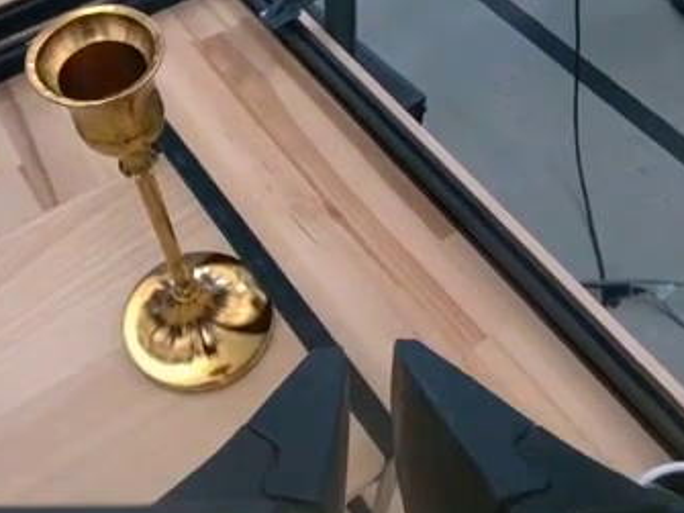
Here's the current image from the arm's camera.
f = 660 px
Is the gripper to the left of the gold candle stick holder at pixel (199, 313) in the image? no
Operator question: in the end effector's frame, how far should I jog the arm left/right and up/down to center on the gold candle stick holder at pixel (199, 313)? 5.7cm left and 6.6cm down
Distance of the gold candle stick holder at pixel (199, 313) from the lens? 27.9cm
